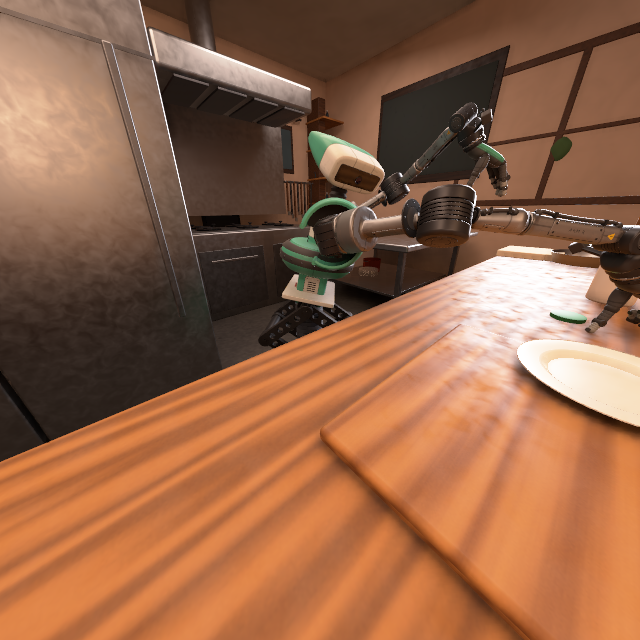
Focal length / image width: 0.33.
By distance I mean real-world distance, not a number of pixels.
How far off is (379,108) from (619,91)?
8.637ft

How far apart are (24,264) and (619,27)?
178.47 inches

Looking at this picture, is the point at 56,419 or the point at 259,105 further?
the point at 259,105

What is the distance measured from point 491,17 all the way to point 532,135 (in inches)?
51.95

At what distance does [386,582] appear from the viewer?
0.600 ft

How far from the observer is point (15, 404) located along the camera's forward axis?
1.17m

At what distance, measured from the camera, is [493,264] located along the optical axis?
1.20 m

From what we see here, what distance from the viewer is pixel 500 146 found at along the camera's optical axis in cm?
274.9

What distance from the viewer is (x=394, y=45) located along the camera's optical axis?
3.25 metres

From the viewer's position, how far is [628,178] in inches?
85.50

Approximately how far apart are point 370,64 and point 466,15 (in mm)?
1333

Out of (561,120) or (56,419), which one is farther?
(561,120)

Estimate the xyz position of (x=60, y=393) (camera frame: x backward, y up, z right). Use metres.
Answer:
(-1.264, -0.393, -1.387)

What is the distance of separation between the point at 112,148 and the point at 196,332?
1045 mm

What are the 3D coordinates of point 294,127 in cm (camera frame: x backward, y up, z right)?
(-408.3, 332.3, -44.0)

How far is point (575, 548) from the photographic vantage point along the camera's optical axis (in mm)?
184

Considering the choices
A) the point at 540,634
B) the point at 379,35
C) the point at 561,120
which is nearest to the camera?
the point at 540,634

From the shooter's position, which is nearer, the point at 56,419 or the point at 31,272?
the point at 31,272

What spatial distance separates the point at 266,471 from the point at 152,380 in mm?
1669

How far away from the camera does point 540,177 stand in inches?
101.66

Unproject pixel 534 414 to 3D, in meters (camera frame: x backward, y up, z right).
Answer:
(-0.303, -0.121, 0.275)

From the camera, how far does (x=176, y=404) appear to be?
35.3cm

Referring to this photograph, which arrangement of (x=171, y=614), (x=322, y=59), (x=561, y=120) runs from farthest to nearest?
(x=322, y=59) > (x=561, y=120) > (x=171, y=614)
